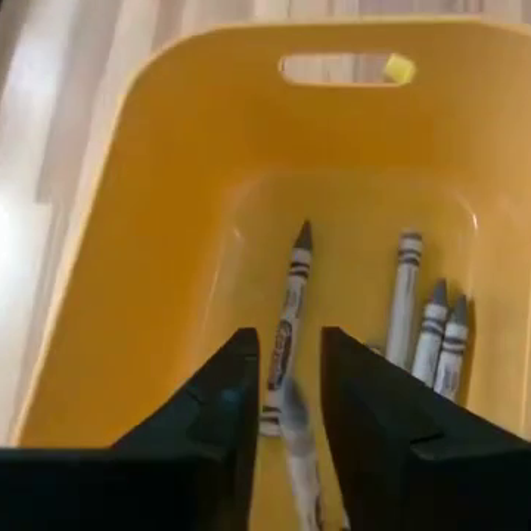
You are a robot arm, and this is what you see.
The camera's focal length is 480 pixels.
Would a gripper starting at the left edge of the image have less or more risk of hitting the orange tray @ (142, 266) than one at the right edge? more
Of the right or left border of the picture, which does the orange tray @ (142, 266) sit nearer to? left
